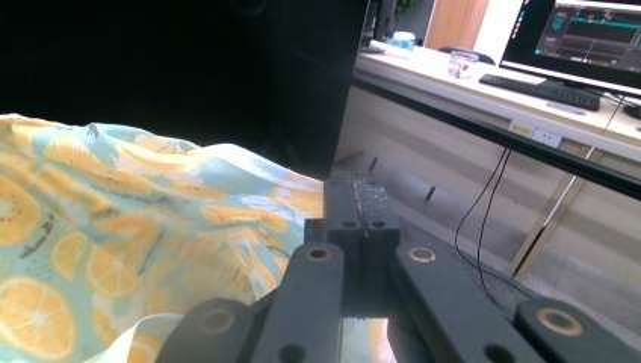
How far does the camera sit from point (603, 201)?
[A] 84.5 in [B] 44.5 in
B
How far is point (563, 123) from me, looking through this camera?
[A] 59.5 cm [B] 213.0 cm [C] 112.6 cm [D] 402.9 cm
C
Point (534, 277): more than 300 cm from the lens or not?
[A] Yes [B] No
B
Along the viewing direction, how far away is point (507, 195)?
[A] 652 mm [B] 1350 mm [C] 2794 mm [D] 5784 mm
B
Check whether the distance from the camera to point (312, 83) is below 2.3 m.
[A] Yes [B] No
A
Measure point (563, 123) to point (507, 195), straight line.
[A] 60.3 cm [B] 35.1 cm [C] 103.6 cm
B
